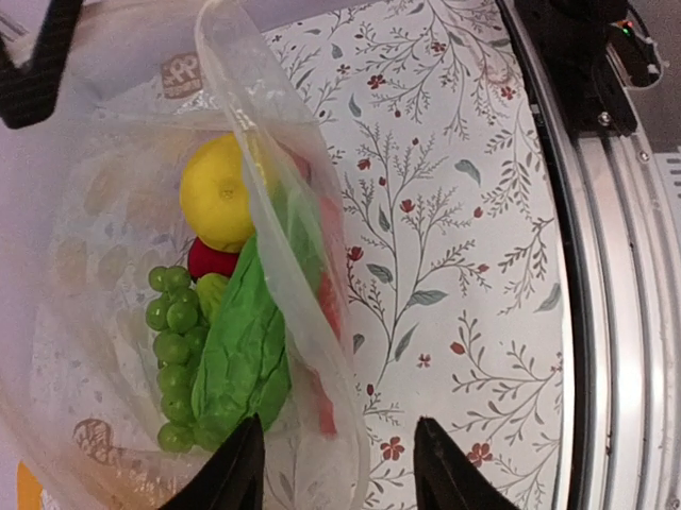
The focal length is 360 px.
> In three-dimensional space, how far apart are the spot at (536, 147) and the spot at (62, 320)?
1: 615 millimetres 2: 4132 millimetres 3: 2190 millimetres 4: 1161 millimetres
1
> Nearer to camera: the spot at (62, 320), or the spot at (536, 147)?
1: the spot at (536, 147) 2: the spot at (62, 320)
1
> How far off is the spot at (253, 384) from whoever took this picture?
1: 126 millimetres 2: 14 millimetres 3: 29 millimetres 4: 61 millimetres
1
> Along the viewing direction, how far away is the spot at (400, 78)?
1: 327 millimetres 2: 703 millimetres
1
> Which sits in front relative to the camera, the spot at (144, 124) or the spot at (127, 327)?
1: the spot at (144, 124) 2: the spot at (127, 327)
2
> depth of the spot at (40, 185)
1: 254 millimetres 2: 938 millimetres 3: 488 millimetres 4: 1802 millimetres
3
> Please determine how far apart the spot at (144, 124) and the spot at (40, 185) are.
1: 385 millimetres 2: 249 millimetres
2
